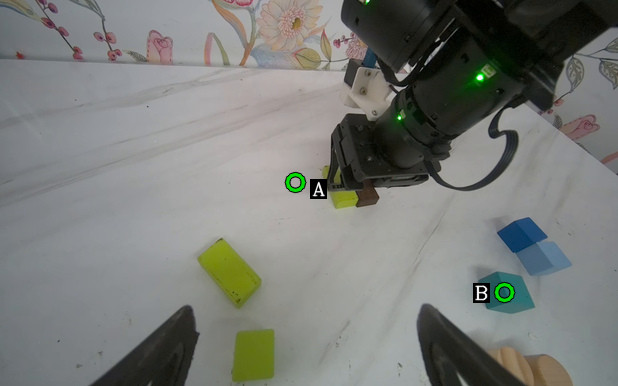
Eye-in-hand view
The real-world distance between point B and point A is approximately 26 cm.
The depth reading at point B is 24 cm.
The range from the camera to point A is 32 cm.
